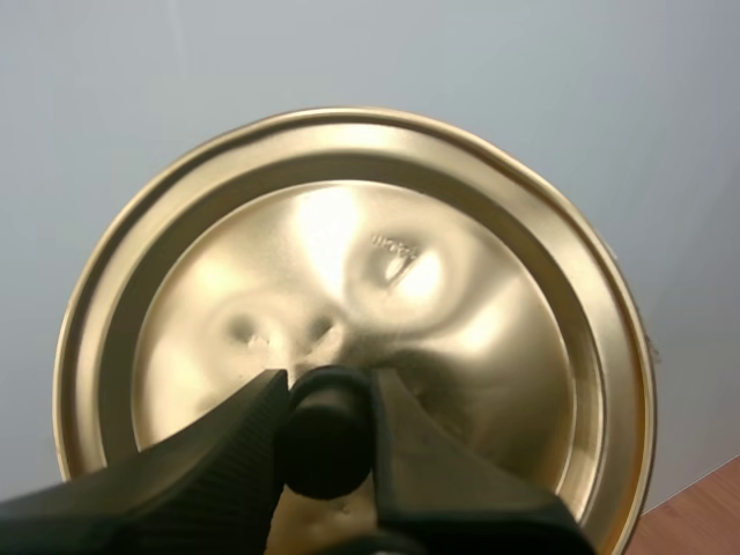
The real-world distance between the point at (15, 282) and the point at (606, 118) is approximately 45.9 centimetres.
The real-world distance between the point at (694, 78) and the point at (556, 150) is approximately 13.1 centimetres.
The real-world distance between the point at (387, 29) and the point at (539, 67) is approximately 12.0 centimetres.
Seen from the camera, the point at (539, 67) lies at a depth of 33.4 centimetres.
